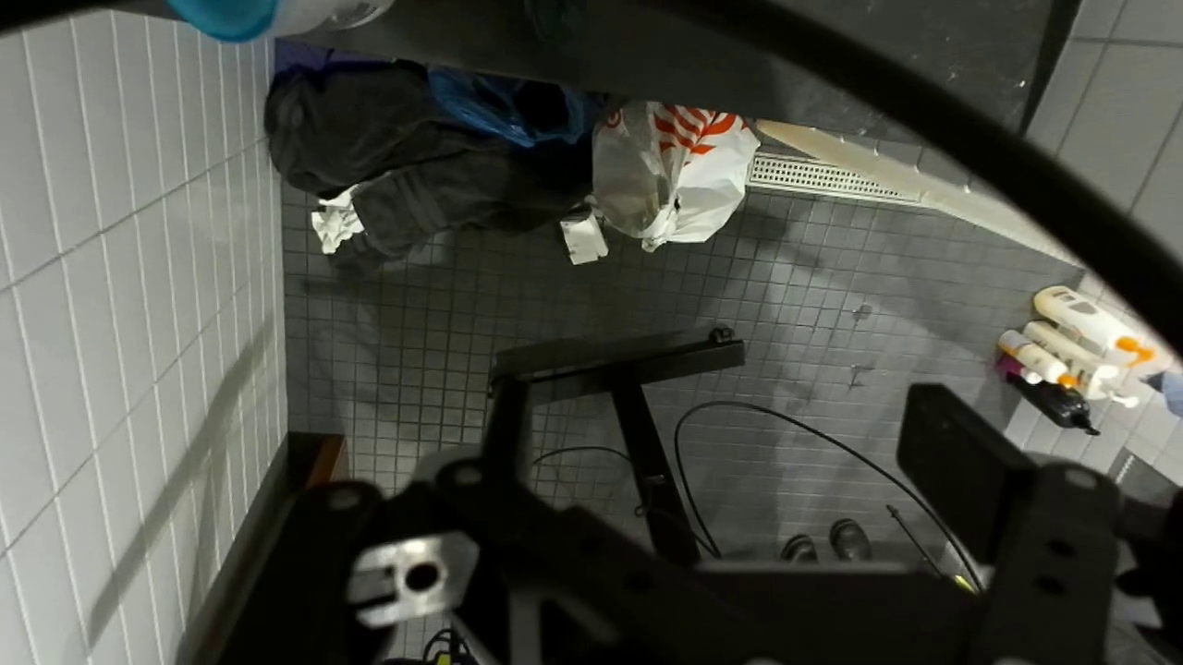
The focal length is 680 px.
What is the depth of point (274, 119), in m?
1.29
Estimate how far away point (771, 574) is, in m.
0.09
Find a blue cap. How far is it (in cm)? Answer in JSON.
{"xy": [244, 26], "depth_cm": 24.1}
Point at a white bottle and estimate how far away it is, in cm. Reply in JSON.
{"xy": [1017, 344], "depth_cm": 175.6}
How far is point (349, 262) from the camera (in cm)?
148.0
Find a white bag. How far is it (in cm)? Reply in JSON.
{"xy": [671, 151], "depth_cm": 121.9}
